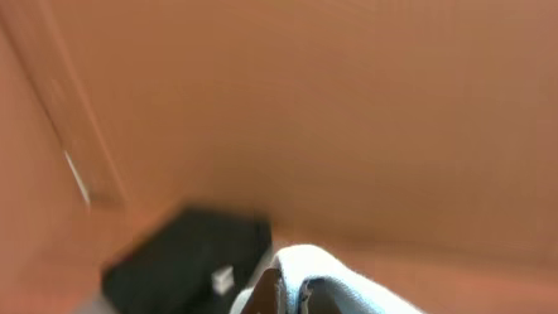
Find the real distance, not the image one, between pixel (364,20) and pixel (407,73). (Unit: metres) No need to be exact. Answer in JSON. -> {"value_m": 0.09}
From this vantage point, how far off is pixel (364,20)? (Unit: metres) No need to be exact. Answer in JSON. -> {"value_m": 0.50}
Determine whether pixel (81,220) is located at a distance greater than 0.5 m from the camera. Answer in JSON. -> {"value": true}
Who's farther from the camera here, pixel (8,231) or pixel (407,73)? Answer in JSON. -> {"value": "pixel (8,231)"}
